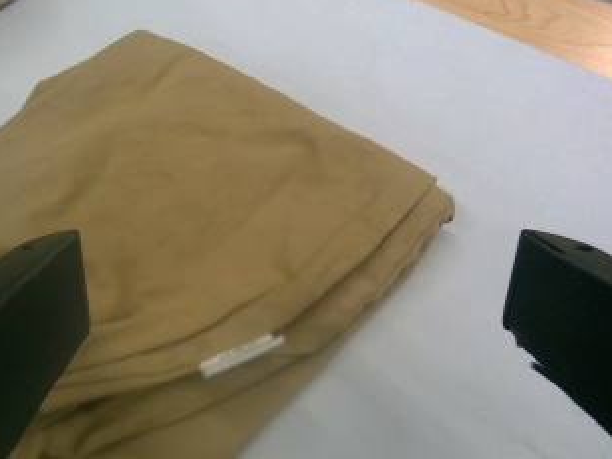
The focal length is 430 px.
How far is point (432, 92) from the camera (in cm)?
22.2
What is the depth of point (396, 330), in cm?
16.4
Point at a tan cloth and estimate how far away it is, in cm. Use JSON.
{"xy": [255, 219], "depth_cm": 17.3}
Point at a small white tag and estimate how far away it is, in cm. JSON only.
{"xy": [245, 352], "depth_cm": 13.4}
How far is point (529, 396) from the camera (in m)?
0.150
